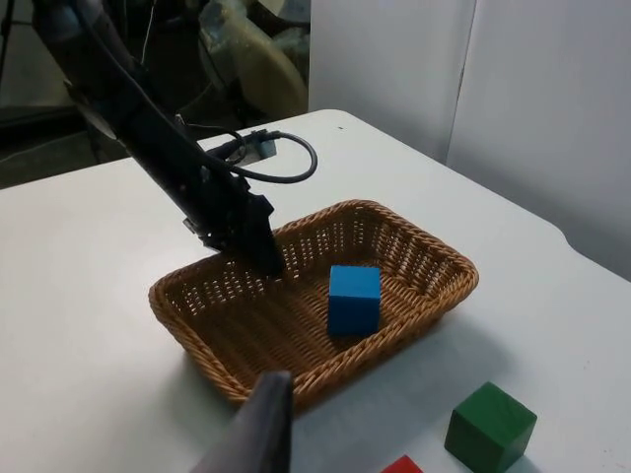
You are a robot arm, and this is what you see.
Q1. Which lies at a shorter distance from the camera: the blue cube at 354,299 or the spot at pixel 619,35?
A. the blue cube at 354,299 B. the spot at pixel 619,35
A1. A. the blue cube at 354,299

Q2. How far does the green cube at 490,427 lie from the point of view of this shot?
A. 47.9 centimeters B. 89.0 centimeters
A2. A. 47.9 centimeters

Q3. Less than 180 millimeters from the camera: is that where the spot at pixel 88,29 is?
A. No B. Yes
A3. A. No

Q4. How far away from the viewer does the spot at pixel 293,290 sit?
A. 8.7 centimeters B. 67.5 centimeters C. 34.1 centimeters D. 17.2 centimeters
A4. B. 67.5 centimeters

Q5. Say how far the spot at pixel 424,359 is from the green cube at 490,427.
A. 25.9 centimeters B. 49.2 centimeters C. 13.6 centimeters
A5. C. 13.6 centimeters

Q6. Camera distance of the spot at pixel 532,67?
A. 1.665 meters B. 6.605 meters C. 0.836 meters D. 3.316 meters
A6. C. 0.836 meters

